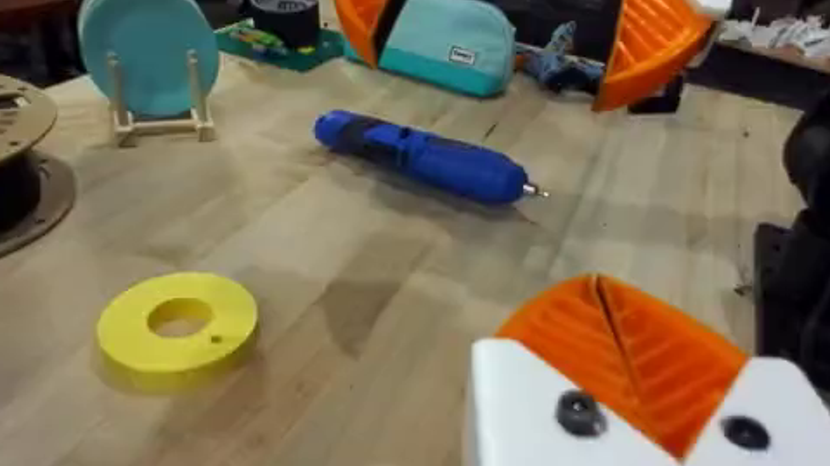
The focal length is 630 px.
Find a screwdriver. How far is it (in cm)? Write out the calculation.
Pixel: (449, 163)
Edge pixels: (315, 124), (544, 193)
Span in the image = sqrt((544 - 315)^2 + (193 - 124)^2) = 239 px
Actual span: about 22.3 cm
Depth = focal length * actual span / span in the image = 630 * 22.3 / 239 = 58.8 cm
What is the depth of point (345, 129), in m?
0.58
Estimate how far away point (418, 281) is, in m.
0.46
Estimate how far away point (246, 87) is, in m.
0.71
